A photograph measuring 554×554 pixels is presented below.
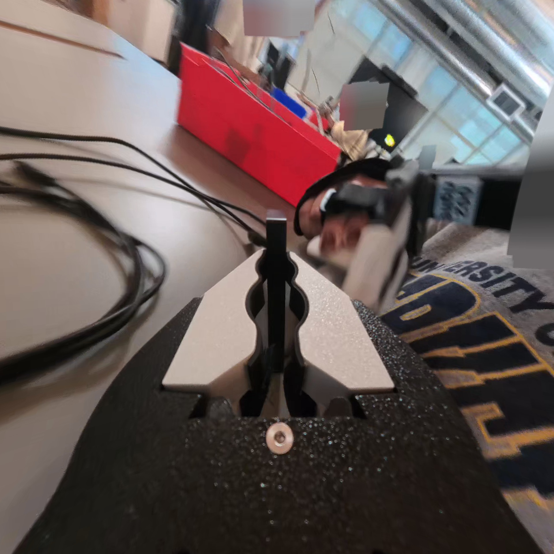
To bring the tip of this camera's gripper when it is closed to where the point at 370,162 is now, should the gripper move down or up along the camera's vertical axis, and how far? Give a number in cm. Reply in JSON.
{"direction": "up", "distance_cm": 8.5}

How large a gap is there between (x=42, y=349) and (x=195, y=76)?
1.343 feet

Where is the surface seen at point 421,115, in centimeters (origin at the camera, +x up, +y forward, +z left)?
(314.9, 452.5, -281.2)

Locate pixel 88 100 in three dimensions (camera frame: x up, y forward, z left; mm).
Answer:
(228, 300, 243)

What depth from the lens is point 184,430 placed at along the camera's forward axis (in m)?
0.05

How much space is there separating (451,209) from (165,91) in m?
0.59

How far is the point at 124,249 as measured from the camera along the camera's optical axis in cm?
17.8

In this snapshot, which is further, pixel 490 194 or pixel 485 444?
pixel 490 194

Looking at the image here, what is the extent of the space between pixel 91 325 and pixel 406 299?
0.27 metres

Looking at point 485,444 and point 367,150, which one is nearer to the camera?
point 485,444

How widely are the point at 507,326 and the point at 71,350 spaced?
0.947 feet

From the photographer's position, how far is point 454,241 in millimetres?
280

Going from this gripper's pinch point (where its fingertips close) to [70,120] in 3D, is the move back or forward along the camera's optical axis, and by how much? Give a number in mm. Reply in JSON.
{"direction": "forward", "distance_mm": 99}

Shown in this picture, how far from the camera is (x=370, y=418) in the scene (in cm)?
5.7

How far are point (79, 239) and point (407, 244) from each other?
0.24m

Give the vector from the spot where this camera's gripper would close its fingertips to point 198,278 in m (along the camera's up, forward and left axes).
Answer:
(-0.017, 0.046, 0.067)

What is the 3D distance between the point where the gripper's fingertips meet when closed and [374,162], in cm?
12.9

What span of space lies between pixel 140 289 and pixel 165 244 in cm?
7.0

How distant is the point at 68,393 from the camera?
109mm

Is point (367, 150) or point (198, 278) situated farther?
point (367, 150)

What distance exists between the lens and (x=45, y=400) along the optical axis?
104mm

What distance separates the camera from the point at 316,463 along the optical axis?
0.05m

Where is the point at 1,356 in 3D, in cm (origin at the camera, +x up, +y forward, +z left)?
(-3.6, 10.6, 12.6)

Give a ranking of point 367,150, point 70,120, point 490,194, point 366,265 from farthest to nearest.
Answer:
point 367,150
point 70,120
point 490,194
point 366,265

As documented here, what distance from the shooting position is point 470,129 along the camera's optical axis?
16.392 feet

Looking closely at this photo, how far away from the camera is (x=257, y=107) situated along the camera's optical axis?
343 millimetres

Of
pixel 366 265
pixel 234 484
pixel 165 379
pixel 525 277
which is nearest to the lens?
pixel 234 484
